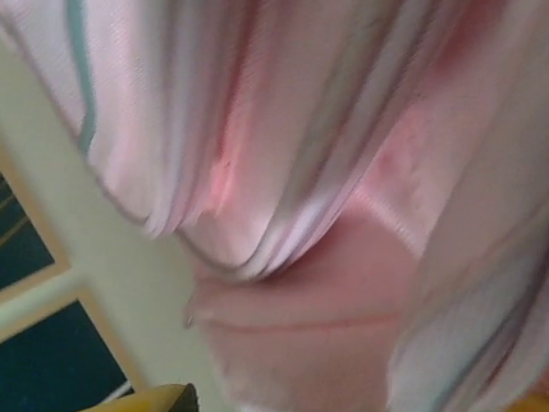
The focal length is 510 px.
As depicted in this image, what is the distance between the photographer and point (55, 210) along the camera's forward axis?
51.6cm

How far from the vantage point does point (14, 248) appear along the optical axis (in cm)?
50.5

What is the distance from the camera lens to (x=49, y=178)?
20.27 inches

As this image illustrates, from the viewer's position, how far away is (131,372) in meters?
0.539

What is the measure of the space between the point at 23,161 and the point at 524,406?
52.2 centimetres

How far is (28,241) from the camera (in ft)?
1.671

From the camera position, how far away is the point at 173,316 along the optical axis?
55.3cm

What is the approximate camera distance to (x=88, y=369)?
0.525 meters

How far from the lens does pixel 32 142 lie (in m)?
0.510

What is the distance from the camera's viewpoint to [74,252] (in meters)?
0.522

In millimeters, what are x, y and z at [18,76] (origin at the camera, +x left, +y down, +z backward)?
(245, -125, -507)

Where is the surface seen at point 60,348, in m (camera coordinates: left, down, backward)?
(0.213, 0.143, -0.517)

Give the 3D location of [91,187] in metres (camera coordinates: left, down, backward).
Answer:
(0.183, -0.018, -0.525)
